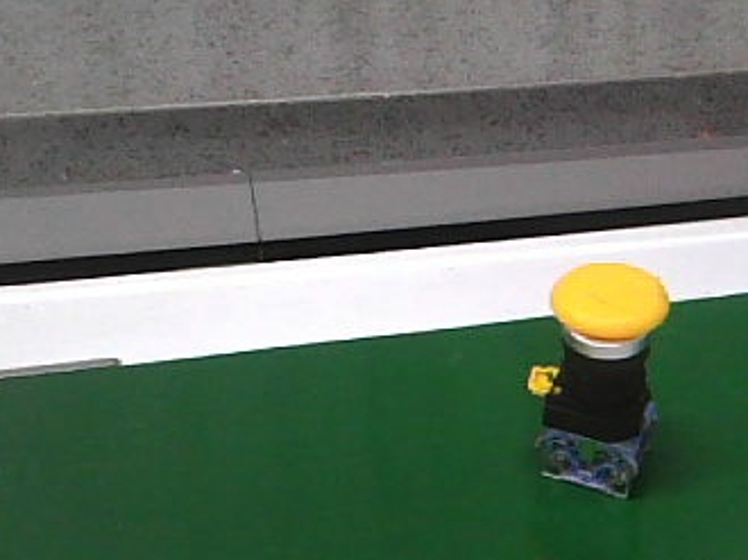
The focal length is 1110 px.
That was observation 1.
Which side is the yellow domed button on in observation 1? right
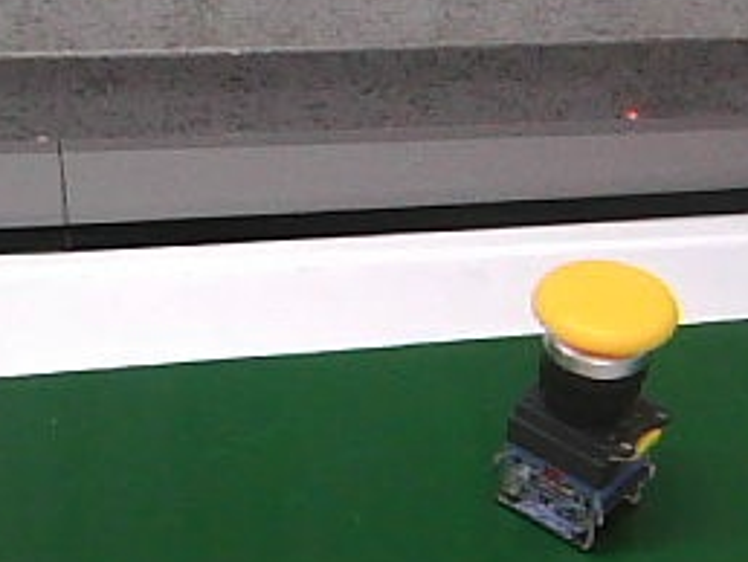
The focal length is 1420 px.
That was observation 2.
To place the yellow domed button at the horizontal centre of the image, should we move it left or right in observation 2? left
